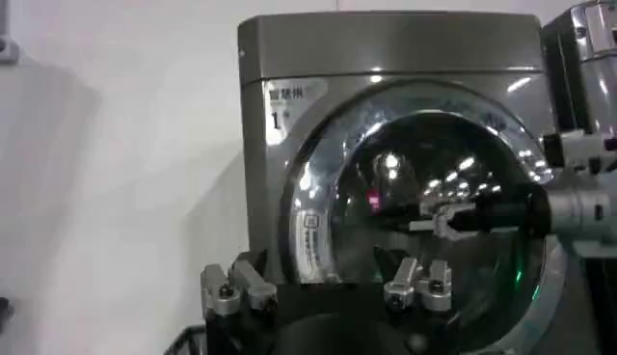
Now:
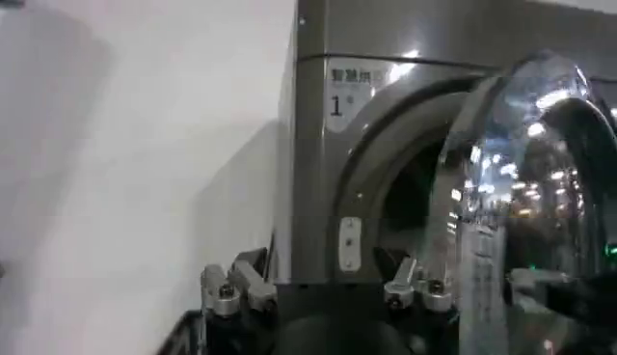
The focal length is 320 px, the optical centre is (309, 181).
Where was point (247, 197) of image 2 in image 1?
[234, 214]
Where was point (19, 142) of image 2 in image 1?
[19, 186]
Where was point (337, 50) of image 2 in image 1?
[272, 74]
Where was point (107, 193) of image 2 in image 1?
[103, 225]
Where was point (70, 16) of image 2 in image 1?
[57, 68]
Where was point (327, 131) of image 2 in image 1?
[269, 144]
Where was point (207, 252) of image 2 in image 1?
[201, 270]
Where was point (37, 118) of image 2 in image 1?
[33, 162]
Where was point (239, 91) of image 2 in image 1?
[217, 116]
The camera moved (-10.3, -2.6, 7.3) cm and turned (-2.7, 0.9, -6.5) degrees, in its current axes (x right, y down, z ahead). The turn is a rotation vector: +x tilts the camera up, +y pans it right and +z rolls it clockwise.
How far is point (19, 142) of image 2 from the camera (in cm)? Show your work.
Same point in image 1: (19, 186)
Lens distortion: small
Without the rotation = (19, 186) rotated by (2.7, -0.9, 6.5) degrees = (11, 137)
Disparity in x = 11 - 19 = -8 px, too small to triangulate
Estimated depth ≈ 115.2 cm
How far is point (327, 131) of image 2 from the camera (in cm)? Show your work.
Same point in image 1: (269, 144)
Lens distortion: small
Without the rotation = (269, 144) rotated by (2.7, -0.9, 6.5) degrees = (269, 124)
Disparity in x = 269 - 327 = -58 px
Pixels from centre = 269 - 309 = -40 px
Depth = (focal length · move right - pixels from centre · move ahead) / disparity = (320 · (-10.3) - (-40) · 7.3) / (-58) = (-3296 - (-292)) / (-58) = -3004 / (-58) = 51.8 cm
